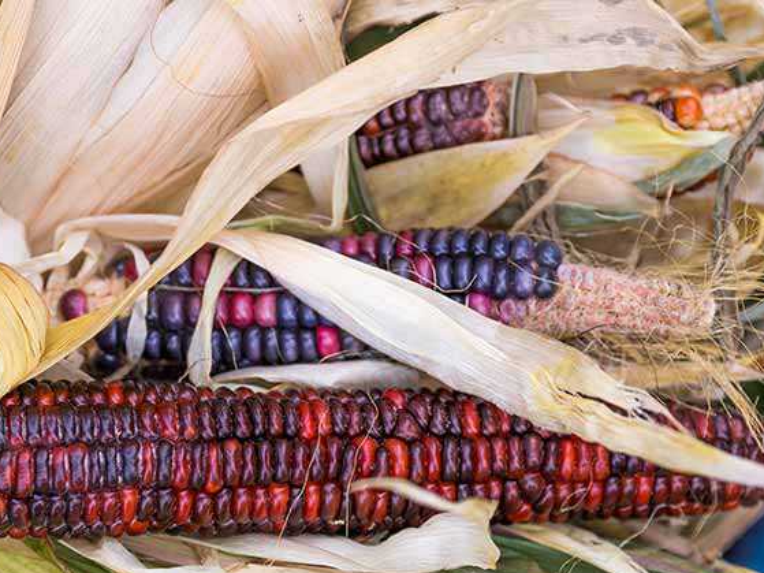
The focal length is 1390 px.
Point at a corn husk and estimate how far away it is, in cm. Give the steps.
Position in the image: (457, 179)
Endpoints: (375, 207), (580, 125)
Span in pixels = √((580 − 375)² + (207 − 125)²) = 221 px
Physical span ≈ 6.0 cm
Distance from the camera = focal length × physical span ÷ span in pixels = 1390 × 6.0 ÷ 221 = 37.7 cm
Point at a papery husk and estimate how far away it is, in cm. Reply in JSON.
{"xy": [457, 349], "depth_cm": 32.8}
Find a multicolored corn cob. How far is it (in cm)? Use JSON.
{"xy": [305, 464], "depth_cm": 32.2}
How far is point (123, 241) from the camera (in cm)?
36.1
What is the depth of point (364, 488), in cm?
32.7
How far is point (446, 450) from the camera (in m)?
0.334
